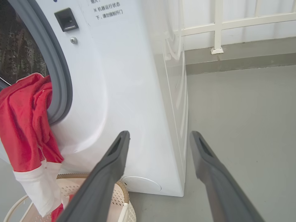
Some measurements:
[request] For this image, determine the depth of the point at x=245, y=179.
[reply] Depth: 425 mm.
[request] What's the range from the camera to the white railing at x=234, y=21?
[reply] Close to 930 mm.
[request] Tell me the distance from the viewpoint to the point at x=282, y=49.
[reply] I'd estimate 864 mm.
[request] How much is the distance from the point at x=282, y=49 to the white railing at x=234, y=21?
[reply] I'd say 330 mm.
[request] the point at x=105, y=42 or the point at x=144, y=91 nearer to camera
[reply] Looks like the point at x=105, y=42.
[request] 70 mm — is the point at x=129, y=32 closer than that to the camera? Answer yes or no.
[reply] No
